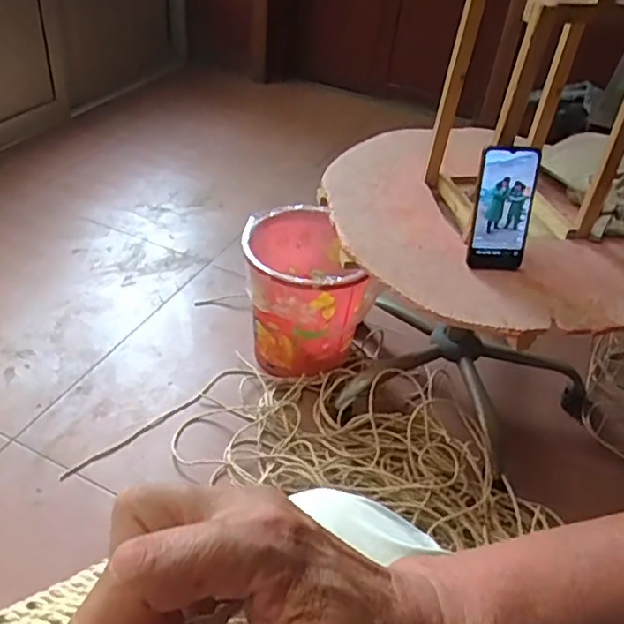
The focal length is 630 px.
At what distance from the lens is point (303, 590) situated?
0.743 ft

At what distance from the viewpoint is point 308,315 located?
1.074 m

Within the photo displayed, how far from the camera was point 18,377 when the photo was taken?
3.729ft

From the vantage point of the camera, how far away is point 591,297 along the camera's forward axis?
32.63 inches

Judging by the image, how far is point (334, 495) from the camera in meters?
0.485

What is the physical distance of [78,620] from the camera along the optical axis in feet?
0.674

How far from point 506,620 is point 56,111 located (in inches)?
70.15

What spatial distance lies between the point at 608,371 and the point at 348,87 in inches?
54.68

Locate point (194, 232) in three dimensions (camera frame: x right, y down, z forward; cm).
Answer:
(-28.6, -19.3, 151.3)

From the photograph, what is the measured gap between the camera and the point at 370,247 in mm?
873

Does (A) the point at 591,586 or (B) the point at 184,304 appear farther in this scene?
(B) the point at 184,304

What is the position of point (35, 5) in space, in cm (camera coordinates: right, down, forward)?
(-70.2, -77.8, 155.3)

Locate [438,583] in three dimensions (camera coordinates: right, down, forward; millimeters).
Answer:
(55, 118, 277)

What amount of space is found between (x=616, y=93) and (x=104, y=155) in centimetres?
139.1

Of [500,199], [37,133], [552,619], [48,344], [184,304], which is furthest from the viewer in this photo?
[37,133]

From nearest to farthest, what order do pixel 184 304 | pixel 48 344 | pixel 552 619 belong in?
pixel 552 619, pixel 48 344, pixel 184 304

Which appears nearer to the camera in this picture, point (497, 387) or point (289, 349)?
point (289, 349)

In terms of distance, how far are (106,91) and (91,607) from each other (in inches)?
72.20

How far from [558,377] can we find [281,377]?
528 millimetres

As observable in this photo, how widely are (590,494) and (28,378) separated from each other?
1019 millimetres

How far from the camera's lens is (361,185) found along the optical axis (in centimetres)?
98.6

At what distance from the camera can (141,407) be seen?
112.0cm

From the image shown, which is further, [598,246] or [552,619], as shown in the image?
[598,246]
